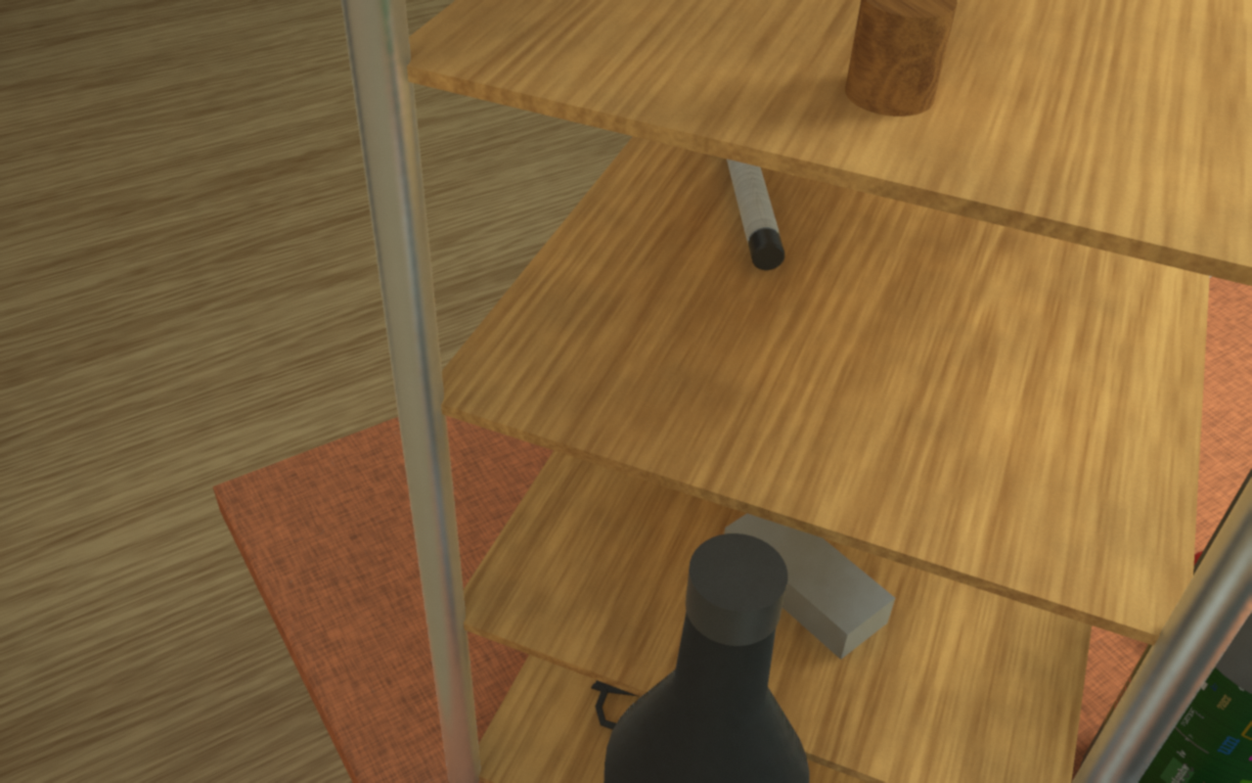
How far off is pixel (1108, 632) from whoever took this picture? Roughly is fine. Spell it out.

Seven hundred four millimetres.

How far off is the marker seen at (757, 215) from whoever took this picture? Roughly is fine. Spell it out.

Five hundred four millimetres.

How far off is the block seen at (823, 586) from whoever took this picture? Roughly is fine. Spell it out.

Five hundred twenty-one millimetres.

How far off is the cylinder seen at (899, 55) from whoever took this picture? Roughly is fine. Spell it out.

Three hundred thirteen millimetres.

How far off is pixel (497, 565) from whoever took this picture? Roughly is fine. Spell it out.

Five hundred forty-seven millimetres.

